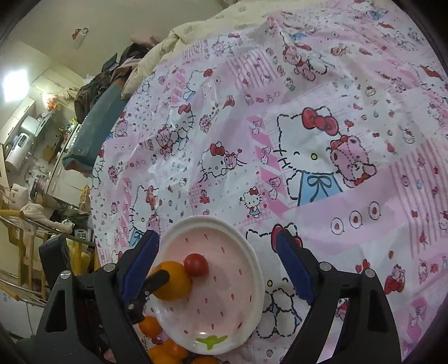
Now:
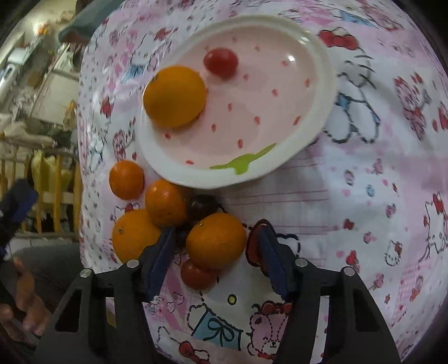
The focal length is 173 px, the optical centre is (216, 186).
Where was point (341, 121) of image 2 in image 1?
[269, 325]
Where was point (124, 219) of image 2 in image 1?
[152, 351]
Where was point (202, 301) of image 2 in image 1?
out of view
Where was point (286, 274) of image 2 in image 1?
on the gripper
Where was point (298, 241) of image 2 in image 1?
out of view
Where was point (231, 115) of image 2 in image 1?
[207, 306]
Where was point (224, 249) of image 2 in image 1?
out of view
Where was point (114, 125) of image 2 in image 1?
hidden
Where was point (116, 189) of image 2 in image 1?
[144, 332]
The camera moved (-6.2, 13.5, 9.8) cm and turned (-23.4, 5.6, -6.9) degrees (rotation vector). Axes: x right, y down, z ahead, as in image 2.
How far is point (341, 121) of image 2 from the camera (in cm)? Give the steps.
Same point in image 1: (269, 325)
Lens distortion: too large to triangulate
Estimated depth ≈ 9.3 cm
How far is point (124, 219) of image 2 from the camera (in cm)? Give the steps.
Same point in image 1: (152, 351)
Lens distortion: too large to triangulate
Estimated depth ≈ 14.2 cm
